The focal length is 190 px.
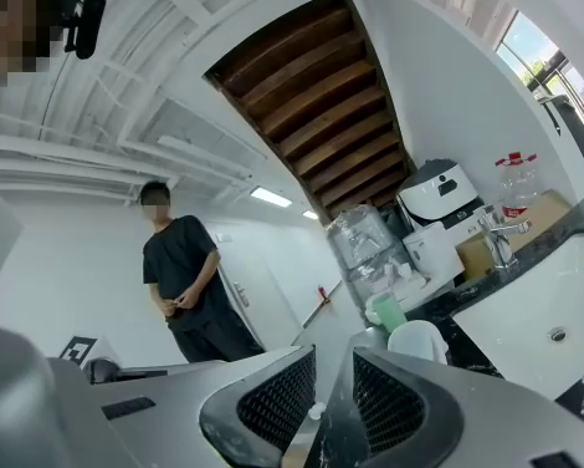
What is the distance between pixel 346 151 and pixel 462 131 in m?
1.223

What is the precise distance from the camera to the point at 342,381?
309mm

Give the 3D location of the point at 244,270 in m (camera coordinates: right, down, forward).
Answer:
(-0.671, 0.496, 2.599)

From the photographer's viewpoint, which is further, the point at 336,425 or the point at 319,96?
the point at 319,96

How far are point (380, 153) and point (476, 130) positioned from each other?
128.7 centimetres

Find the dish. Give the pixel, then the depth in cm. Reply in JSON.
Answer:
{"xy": [419, 340], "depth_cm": 21.0}

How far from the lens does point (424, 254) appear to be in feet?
2.973

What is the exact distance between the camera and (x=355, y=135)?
69.53 inches

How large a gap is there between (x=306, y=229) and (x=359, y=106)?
3.957 m

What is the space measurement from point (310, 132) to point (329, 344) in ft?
9.542

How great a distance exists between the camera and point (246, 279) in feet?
8.330

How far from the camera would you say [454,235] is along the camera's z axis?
3.210 feet

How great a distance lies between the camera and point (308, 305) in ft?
11.325

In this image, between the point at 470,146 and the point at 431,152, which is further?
the point at 431,152

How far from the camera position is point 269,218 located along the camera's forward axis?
3.935 meters

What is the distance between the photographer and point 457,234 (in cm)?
96.8

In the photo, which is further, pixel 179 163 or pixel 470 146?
pixel 179 163

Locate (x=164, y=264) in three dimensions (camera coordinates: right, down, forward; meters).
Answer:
(-0.765, 0.162, 1.051)
